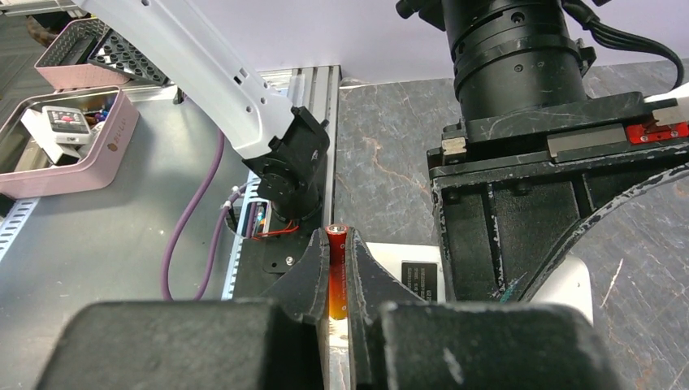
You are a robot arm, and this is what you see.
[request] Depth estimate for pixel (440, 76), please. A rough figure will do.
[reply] The depth is 62 cm.
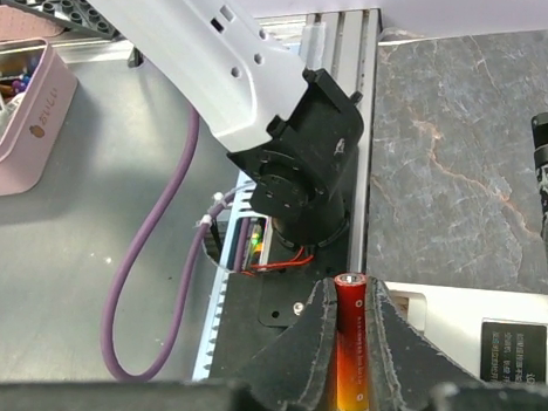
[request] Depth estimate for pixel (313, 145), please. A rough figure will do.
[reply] The depth is 33 cm.
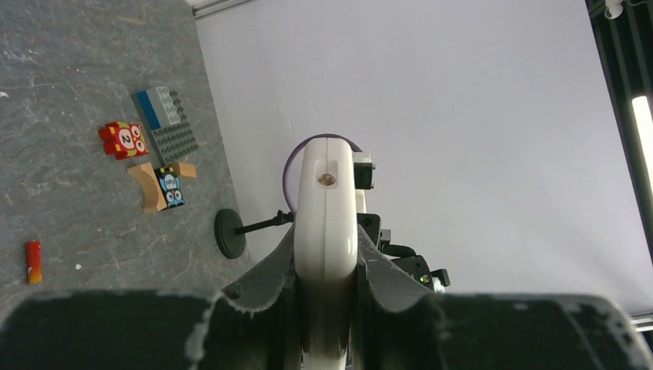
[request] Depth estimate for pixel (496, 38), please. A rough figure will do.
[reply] The depth is 81 cm.
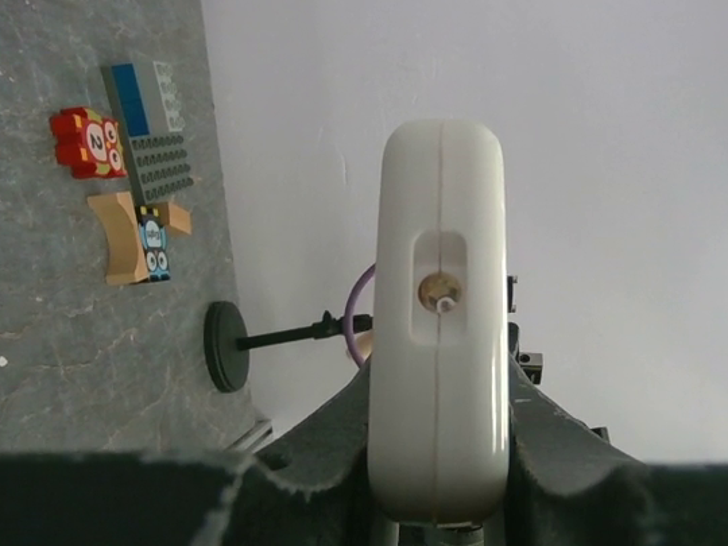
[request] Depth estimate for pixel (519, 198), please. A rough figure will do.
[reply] The depth is 88 cm.
